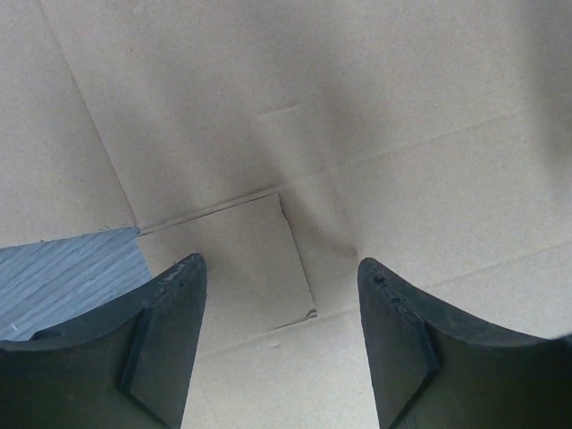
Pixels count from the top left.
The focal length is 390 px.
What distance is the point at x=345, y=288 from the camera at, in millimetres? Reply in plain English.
Along the camera's viewing axis, the point at x=345, y=288 is 160 millimetres out.
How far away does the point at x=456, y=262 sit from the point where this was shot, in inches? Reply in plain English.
Relative to the camera, the point at x=456, y=262 sits at a depth of 6.3 inches.
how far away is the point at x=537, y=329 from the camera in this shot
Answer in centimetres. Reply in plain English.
In camera coordinates, the point at x=537, y=329 has a depth of 17.3 centimetres.
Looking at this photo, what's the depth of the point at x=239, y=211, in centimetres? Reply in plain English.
The point at x=239, y=211 has a depth from the camera of 14.8 centimetres.
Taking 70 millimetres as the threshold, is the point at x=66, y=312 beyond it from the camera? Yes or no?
Yes.
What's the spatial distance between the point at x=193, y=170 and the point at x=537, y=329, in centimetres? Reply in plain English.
The distance of the point at x=193, y=170 from the point at x=537, y=329 is about 16.6 centimetres.
